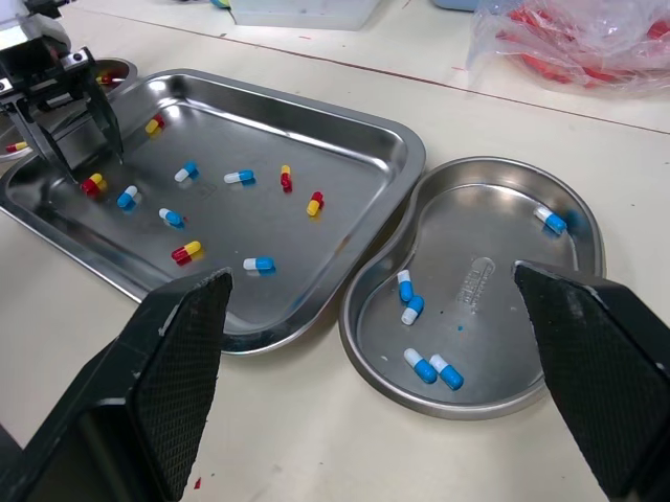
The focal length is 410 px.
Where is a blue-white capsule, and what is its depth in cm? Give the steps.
Pixel: (415, 307)
Edge pixels: (406, 325), (420, 297)
Span in the image = √((420 − 406)² + (325 − 297)²) = 31 px
True span ≈ 1.8 cm
Depth = focal length × true span ÷ span in the image = 410 × 1.8 ÷ 31 = 23.8 cm
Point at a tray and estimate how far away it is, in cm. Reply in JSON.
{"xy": [468, 224], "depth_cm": 26.4}
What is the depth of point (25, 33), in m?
0.28
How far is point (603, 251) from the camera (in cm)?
22.1
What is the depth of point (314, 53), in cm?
43.9
